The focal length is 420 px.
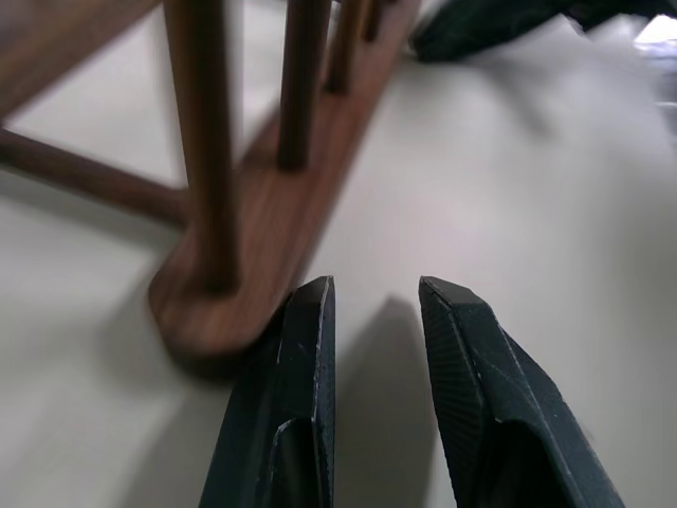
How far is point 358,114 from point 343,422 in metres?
0.087

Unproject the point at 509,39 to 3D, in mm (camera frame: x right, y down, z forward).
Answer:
(78, -98, 187)

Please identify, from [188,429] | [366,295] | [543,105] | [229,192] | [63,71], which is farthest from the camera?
[543,105]

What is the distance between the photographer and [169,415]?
85mm

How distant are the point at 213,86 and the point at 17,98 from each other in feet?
0.360

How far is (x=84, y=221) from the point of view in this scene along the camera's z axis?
4.14 inches

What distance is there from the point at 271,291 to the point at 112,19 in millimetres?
137

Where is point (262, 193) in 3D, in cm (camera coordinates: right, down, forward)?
(-1.8, -1.5, 9.8)

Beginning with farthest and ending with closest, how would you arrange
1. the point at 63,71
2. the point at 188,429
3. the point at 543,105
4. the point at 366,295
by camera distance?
the point at 543,105
the point at 63,71
the point at 366,295
the point at 188,429

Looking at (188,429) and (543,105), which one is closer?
(188,429)

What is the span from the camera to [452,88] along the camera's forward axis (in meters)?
0.187

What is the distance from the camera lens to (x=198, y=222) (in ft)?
0.224

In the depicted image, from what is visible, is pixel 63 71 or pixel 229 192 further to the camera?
pixel 63 71

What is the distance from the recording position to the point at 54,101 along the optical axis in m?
0.130

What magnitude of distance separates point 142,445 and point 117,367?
1.7 centimetres

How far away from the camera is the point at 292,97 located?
0.088 m

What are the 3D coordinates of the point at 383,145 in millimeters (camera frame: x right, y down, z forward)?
(16, -40, 151)

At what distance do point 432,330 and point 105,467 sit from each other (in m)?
0.068

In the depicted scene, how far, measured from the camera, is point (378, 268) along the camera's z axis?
117 millimetres

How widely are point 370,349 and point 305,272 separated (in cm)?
2.7

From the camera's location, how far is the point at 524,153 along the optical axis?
168mm

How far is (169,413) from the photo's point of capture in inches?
3.37

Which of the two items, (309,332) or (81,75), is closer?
(309,332)
